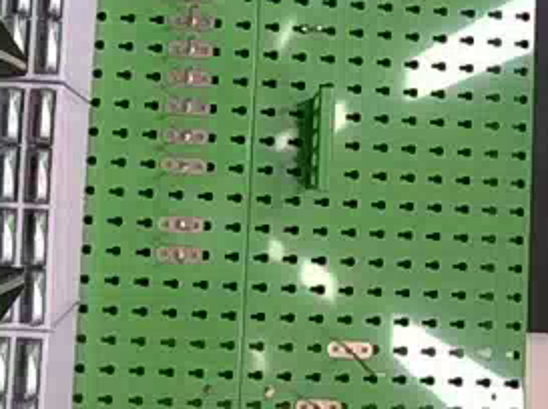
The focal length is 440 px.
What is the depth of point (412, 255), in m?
0.750
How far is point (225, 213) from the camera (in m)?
0.742
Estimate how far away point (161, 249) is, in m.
0.736
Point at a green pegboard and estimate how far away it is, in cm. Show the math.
Pixel: (360, 239)
Edge pixels: (90, 163), (528, 171)
Size in pixels = √((528 - 90)² + (171 - 163)²) = 438 px
Real size ≈ 76.9 cm
Distance from the camera = focal length × real size / size in pixels = 440 × 76.9 / 438 = 77.3 cm
